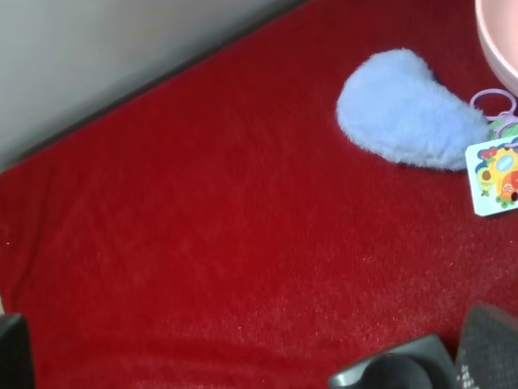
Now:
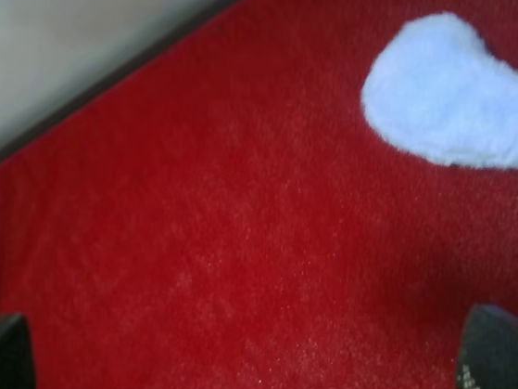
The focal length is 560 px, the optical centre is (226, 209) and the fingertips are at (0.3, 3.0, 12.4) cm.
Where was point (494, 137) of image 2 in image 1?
[430, 140]
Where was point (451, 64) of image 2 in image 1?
[403, 86]
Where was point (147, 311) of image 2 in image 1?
[155, 268]
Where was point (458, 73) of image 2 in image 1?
[407, 93]
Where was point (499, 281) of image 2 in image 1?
[435, 259]
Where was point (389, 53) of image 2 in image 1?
[358, 74]
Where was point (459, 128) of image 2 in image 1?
[403, 131]
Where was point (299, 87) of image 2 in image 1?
[292, 101]
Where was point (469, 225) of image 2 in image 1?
[414, 213]
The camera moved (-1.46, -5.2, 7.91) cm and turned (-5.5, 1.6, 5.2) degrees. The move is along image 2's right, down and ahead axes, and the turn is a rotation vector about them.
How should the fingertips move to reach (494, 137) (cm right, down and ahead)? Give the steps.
Match in image 1: (430, 140)
Lens distortion: small
With the camera's turn undone = (430, 140) rotated by (5.5, -1.6, -5.2) degrees = (406, 68)
Parallax in x = 406 - 494 = -88 px
Pixels from centre = 406 - 226 = 180 px
Depth = (focal length · move right - pixels from centre · move ahead) / parallax = (560 · (-1.46) - 180 · 7.91) / (-88) = (-817.6 - 1423.8) / (-88) = -2241.4 / (-88) = 25.5 cm
Right of the camera ≈ 12.0 cm
Down from the camera ≈ -3.2 cm
From the fingertips = (right, down, depth) - fingertips = (12.0, -3.2, 25.5) - (0.3, 3.0, 12.4) = (11.7, -6.2, 13.1) cm
Between the fingers? no
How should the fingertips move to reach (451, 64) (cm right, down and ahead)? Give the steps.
Match in image 1: (403, 86)
Lens distortion: small
With the camera's turn undone = (403, 86) rotated by (5.5, -1.6, -5.2) degrees = (376, 14)
Parallax in x = 376 - 451 = -75 px
Pixels from centre = 376 - 226 = 150 px
Depth = (focal length · move right - pixels from centre · move ahead) / parallax = (560 · (-1.46) - 150 · 7.91) / (-75) = (-817.6 - 1186.5) / (-75) = -2004.1 / (-75) = 26.7 cm
Right of the camera ≈ 10.6 cm
Down from the camera ≈ -6.9 cm
From the fingertips = (right, down, depth) - fingertips = (10.6, -6.9, 26.7) - (0.3, 3.0, 12.4) = (10.3, -9.9, 14.3) cm
Between the fingers? no
